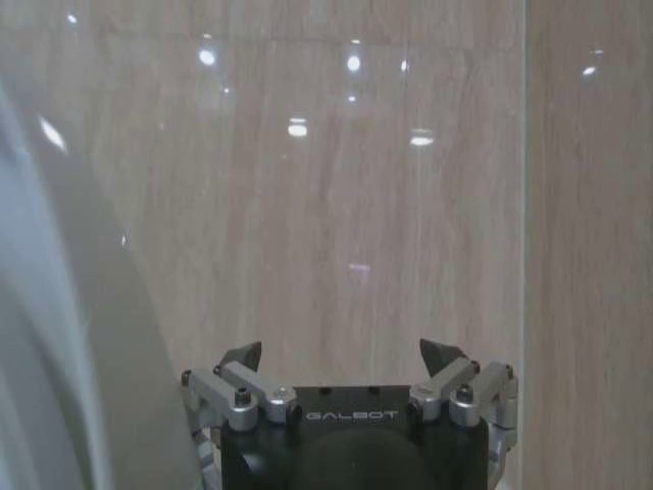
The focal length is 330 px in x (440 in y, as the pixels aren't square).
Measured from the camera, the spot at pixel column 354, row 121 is 53.6 centimeters away.
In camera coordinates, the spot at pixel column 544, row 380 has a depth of 43.4 centimeters.
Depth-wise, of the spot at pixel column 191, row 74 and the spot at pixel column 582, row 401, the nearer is the spot at pixel column 582, row 401.
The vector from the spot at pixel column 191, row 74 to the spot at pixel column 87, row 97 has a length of 19.2 centimeters.
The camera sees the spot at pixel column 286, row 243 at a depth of 52.3 centimeters.
